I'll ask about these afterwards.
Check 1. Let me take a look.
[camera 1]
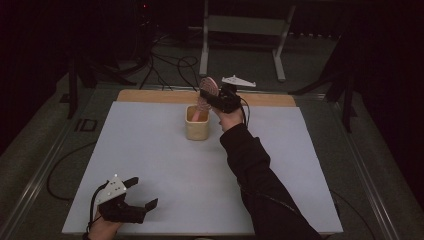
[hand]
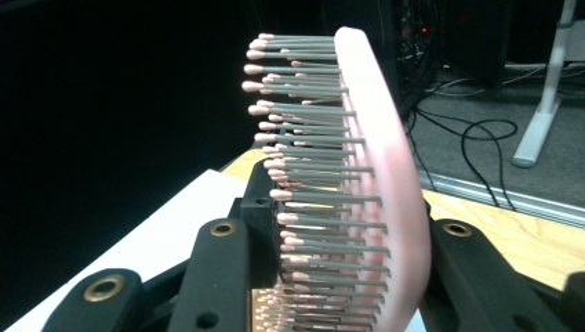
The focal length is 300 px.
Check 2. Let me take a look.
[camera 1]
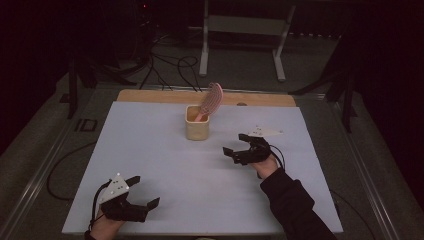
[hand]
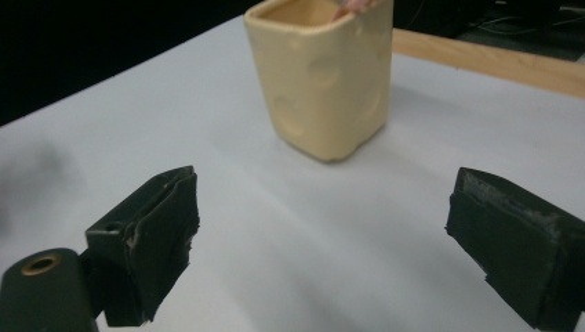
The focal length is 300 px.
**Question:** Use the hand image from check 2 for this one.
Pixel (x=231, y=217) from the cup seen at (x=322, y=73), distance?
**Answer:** 0.12 m

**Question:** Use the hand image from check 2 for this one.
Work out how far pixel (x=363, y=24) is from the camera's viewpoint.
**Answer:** 0.18 m

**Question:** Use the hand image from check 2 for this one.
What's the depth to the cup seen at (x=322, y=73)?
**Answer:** 0.18 m

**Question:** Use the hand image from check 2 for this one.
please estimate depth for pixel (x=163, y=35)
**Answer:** 0.89 m

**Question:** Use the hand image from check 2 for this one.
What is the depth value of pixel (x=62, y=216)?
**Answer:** 0.26 m

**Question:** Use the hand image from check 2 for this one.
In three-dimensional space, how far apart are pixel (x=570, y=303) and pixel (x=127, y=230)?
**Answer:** 0.09 m

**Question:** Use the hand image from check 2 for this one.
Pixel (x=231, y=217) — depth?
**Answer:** 0.22 m

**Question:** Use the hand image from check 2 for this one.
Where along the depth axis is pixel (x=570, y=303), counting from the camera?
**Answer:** 0.06 m

